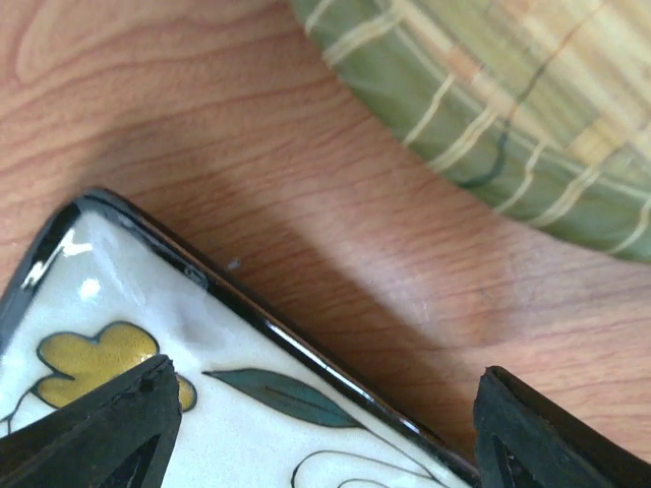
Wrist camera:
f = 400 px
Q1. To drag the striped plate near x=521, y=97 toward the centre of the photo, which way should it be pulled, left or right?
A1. left

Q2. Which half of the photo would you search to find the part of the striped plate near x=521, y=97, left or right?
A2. right

